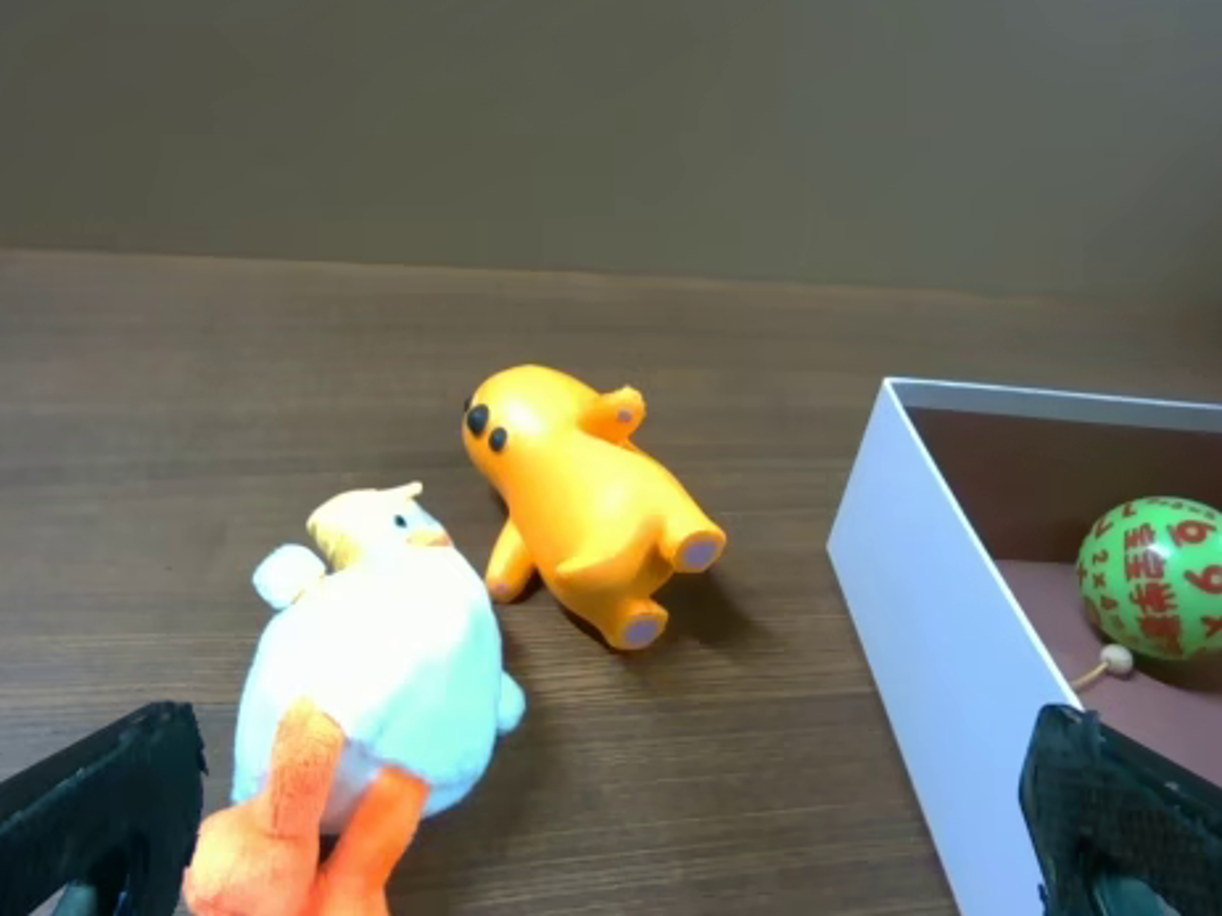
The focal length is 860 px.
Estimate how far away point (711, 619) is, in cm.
35.0
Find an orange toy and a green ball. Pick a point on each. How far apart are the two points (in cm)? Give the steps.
Orange toy: pixel (605, 529), depth ≈ 30.6 cm
Green ball: pixel (1170, 558), depth ≈ 32.4 cm
Gap across the image ≈ 21.6 cm
Depth gap = 32.4 − 30.6 = 1.8 cm
Distance = √(gap across the image² + depth gap²) = √(21.6² + 1.8²) = 21.7 cm
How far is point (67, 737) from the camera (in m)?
0.272
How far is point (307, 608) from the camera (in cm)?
23.7
